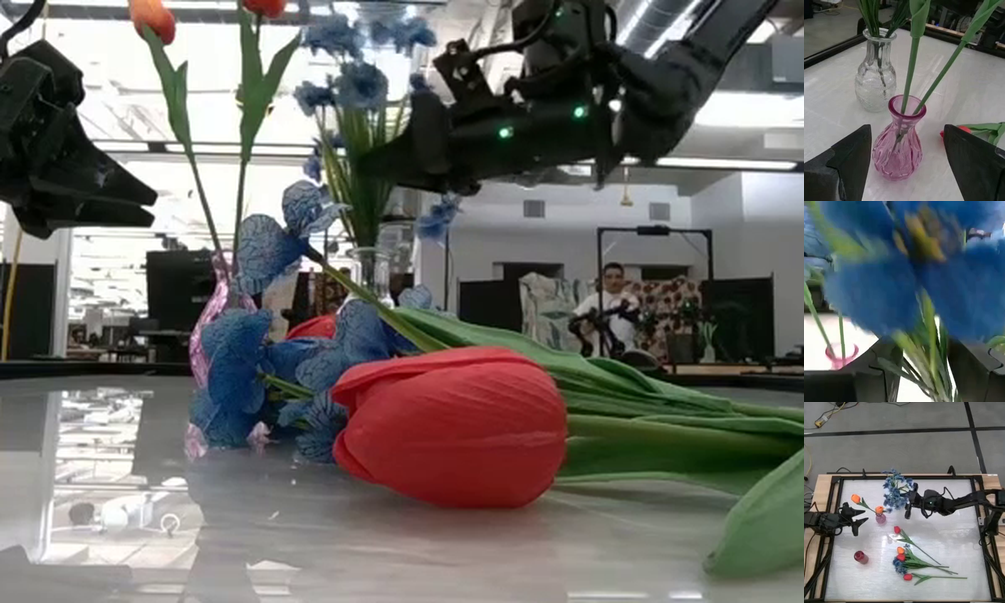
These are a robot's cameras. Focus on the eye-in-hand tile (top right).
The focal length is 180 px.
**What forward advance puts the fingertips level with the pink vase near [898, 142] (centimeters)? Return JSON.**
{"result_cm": 6.9}

